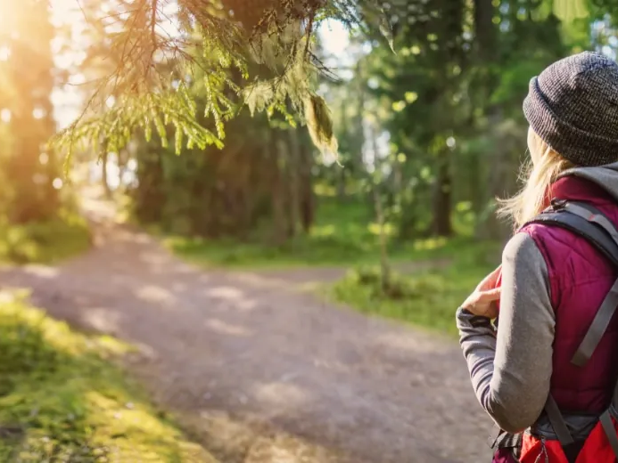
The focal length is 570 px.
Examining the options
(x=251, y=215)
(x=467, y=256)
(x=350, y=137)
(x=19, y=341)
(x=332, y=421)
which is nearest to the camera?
(x=332, y=421)

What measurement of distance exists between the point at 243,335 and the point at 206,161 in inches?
588

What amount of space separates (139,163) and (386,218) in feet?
34.4

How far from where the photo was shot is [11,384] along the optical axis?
5.88 m

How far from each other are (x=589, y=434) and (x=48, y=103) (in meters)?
21.7

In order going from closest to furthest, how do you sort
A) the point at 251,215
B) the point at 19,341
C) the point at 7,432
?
1. the point at 7,432
2. the point at 19,341
3. the point at 251,215

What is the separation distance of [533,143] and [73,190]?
2416 cm

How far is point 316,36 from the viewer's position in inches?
131

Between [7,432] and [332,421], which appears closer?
[7,432]

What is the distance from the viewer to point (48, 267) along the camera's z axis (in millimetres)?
16781

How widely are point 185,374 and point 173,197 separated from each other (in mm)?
18229

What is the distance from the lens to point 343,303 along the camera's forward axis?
11521mm

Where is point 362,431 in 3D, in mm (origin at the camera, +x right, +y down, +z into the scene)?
(490, 1831, 5178)

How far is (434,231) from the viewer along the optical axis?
25212 millimetres

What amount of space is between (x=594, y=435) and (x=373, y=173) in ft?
31.8

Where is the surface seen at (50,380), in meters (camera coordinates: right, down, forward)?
(-2.79, 1.61, 6.12)

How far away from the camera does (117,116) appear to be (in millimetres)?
3518

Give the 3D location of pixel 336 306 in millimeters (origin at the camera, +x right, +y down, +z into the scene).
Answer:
(551, 1502, 11287)

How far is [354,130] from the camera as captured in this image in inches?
866

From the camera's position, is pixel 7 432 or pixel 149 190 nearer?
pixel 7 432

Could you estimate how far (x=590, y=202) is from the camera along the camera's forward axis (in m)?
1.81

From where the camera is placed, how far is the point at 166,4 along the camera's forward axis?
3.11 m

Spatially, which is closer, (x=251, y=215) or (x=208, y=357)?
(x=208, y=357)
